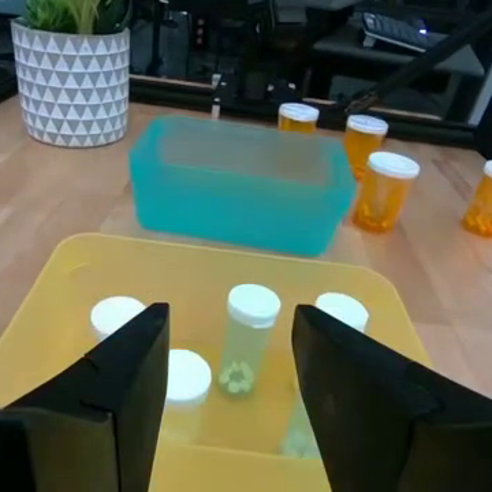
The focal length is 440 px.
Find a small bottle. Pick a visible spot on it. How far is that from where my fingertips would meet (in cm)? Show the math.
Where the fingertips would meet: pixel (233, 328), depth ≈ 11.0 cm
Small bottle: pixel (253, 301), depth ≈ 22.7 cm
Ahead = object depth − fingertip depth = 22.7 − 11.0 = 11.7 cm
Right of the fingertips ≈ 2.1 cm
Down from the fingertips ≈ 0.6 cm
Distance = √(ahead² + right² + down²) = √(11.7² + 2.1² + 0.6²) = 11.9 cm
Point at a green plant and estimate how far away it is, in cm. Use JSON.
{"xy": [66, 21], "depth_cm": 46.7}
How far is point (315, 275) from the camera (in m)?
0.257
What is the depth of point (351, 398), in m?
0.074
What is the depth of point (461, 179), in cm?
57.1
